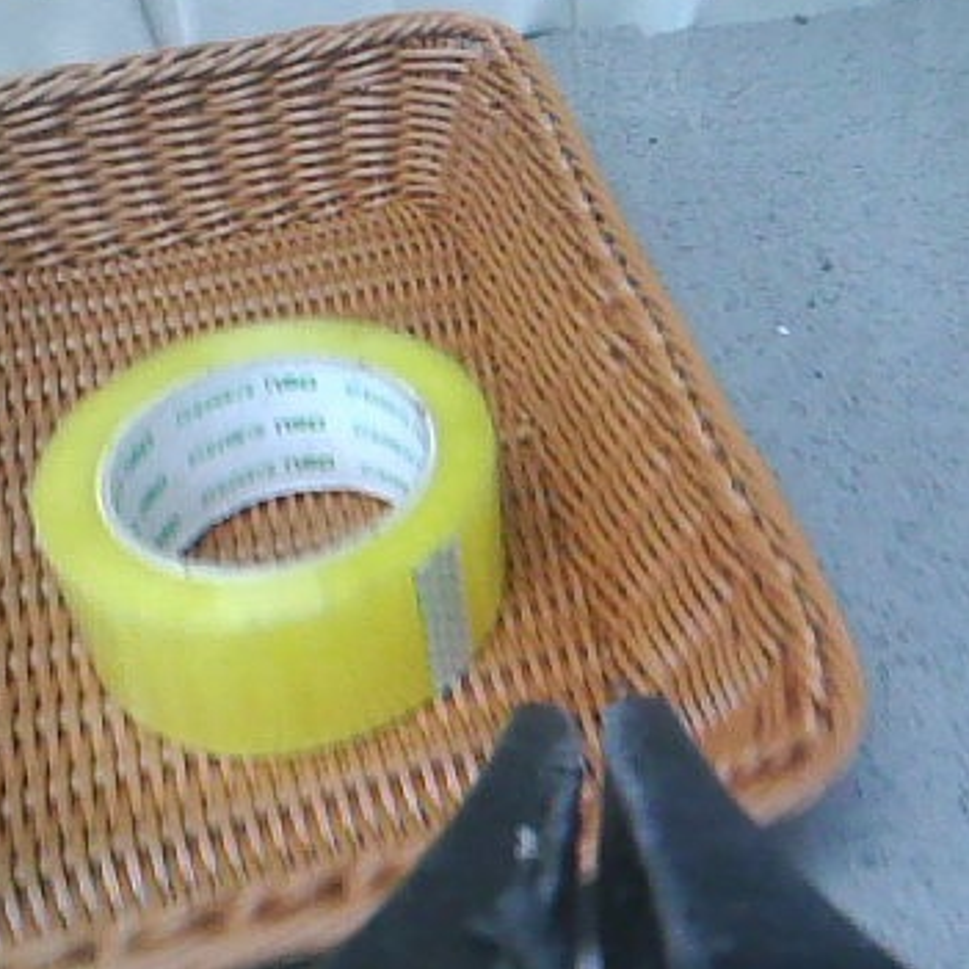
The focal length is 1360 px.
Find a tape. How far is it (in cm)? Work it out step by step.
Pixel: (291, 655)
Opposite edges: (64, 590), (498, 481)
Apparent size = sqrt((498 - 64)**2 + (590 - 481)**2) = 447 px
True size ~ 10.0 cm
Distance from the camera = focal length * true size / apparent size = 1360 * 10.0 / 447 = 30.4 cm
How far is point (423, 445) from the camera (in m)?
0.342
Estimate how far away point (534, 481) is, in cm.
39.2
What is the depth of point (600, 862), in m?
0.097
